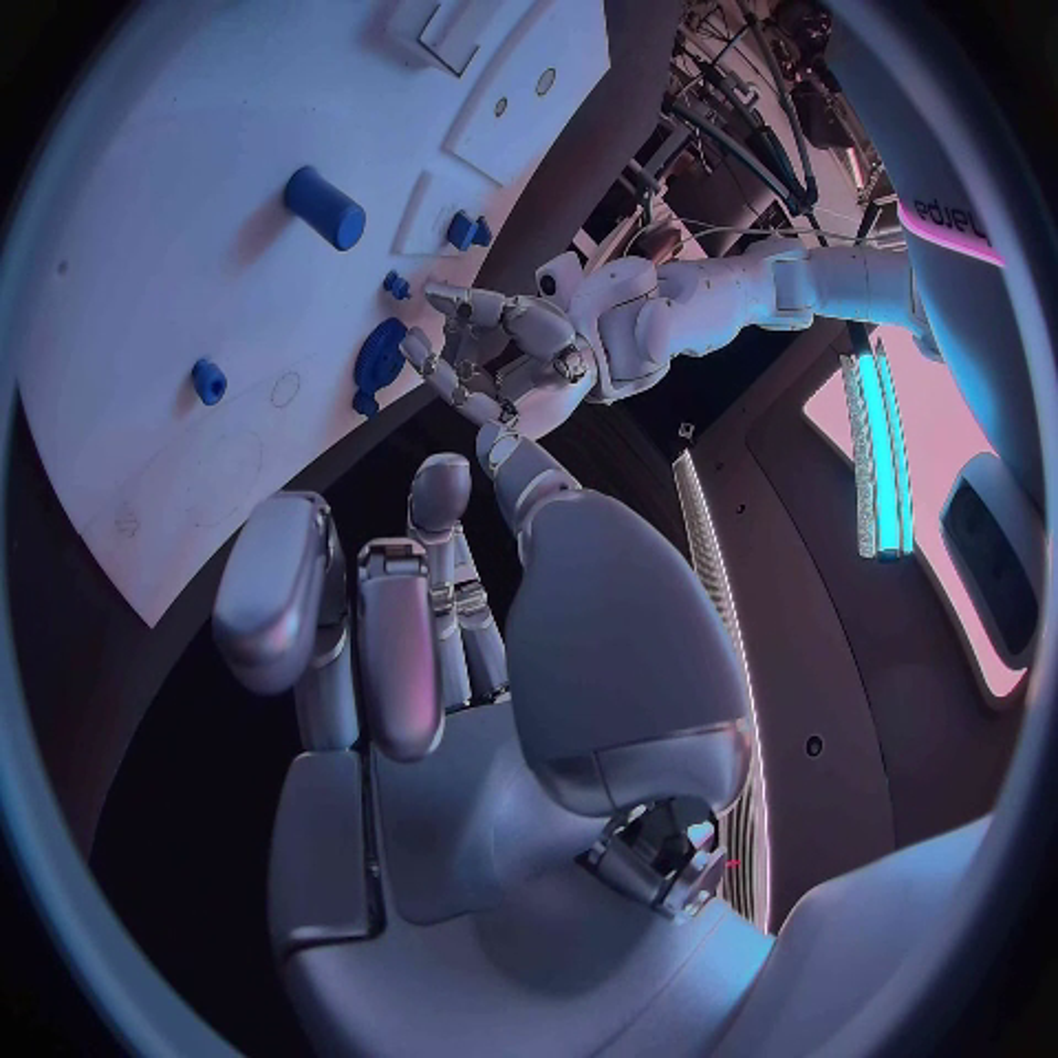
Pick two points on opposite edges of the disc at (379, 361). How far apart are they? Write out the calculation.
True span ≈ 5.7 cm
Edge pixels: (365, 389), (399, 322)
Span in the image = √((399 - 365)² + (389 - 322)²) = 75 px
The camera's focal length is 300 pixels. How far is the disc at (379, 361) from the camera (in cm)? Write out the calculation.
Distance = focal length × true span / span in the image = 300 × 5.7 / 75 = 22.8 cm
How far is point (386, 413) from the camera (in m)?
0.371
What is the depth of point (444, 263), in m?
0.238
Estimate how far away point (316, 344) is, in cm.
16.3
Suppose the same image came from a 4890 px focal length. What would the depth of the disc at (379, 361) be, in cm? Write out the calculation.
Distance = focal length × true span / span in the image = 4890 × 5.7 / 75 = 371.6 cm
